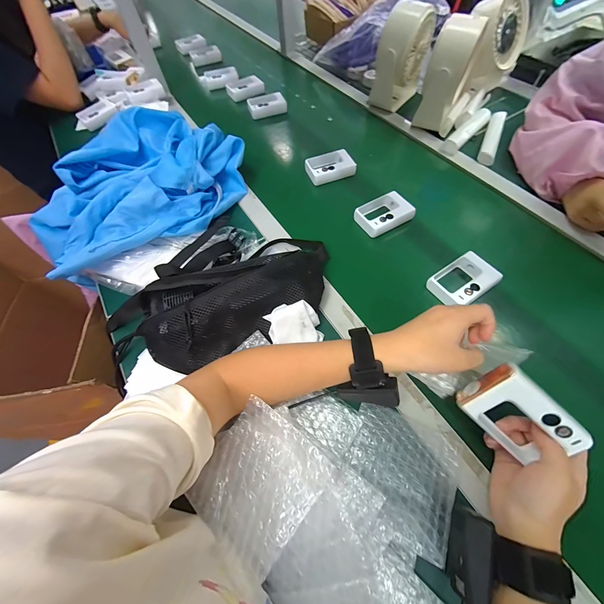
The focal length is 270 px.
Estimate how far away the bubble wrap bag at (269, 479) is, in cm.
26.5
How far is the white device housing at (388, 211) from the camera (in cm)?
50.9
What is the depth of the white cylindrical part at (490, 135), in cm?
58.5
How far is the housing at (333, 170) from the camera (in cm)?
58.6
